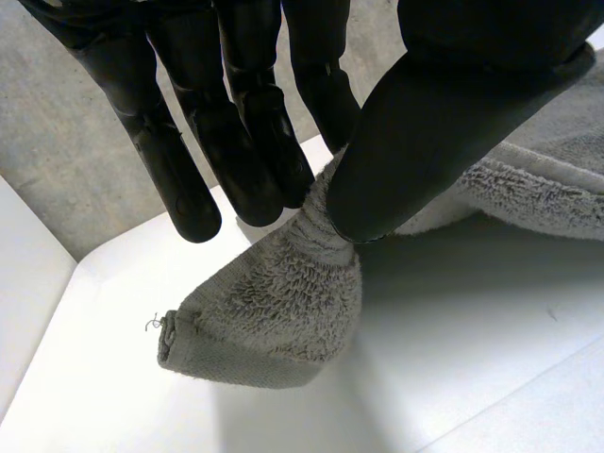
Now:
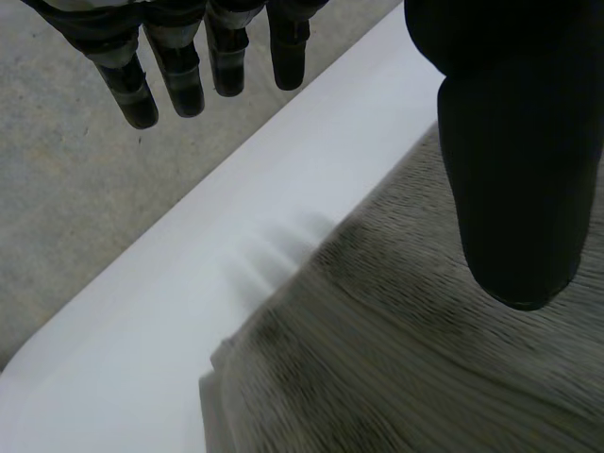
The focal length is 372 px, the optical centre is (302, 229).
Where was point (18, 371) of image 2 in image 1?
[94, 264]
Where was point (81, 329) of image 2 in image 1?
[155, 245]
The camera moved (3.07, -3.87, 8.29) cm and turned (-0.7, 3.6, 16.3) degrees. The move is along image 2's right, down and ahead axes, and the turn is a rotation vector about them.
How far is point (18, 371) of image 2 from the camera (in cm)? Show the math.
Match in image 1: (94, 264)
Lens distortion: small
With the camera's turn undone = (94, 264) rotated by (0.7, -3.6, -16.3) degrees = (81, 323)
Shift in x = 81 − 18 = 63 px
Pixels from centre = 81 − 302 = -221 px
Depth = (focal length × move right − pixels from centre × move ahead) ÷ shift = (372 × 3.07 − (-221) × 8.29) ÷ 63 = (1142.04 − (-1832.09)) ÷ 63 = 2974.13 ÷ 63 = 47.2 cm
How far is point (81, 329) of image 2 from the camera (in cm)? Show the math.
Match in image 1: (155, 245)
Lens distortion: small
With the camera's turn undone = (155, 245) rotated by (0.7, -3.6, -16.3) degrees = (138, 286)
Shift in x = 138 − 81 = 57 px
Pixels from centre = 138 − 302 = -164 px
Depth = (focal length × move right − pixels from centre × move ahead) ÷ shift = (372 × 3.07 − (-164) × 8.29) ÷ 57 = (1142.04 − (-1359.56)) ÷ 57 = 2501.6 ÷ 57 = 43.9 cm
